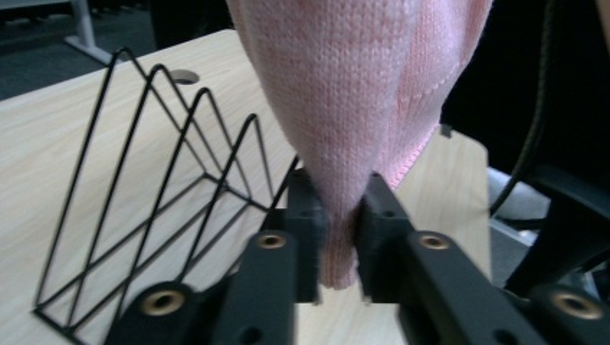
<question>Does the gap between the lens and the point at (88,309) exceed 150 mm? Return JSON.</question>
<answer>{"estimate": true}</answer>
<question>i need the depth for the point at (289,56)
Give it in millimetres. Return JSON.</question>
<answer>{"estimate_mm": 68}</answer>
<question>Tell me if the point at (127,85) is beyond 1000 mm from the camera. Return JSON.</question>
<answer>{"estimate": false}</answer>
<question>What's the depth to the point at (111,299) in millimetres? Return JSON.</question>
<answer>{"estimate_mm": 248}</answer>
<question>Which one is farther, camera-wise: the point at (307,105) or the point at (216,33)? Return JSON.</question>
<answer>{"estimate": "point at (216,33)"}</answer>
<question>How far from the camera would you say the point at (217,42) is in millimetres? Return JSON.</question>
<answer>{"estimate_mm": 626}</answer>
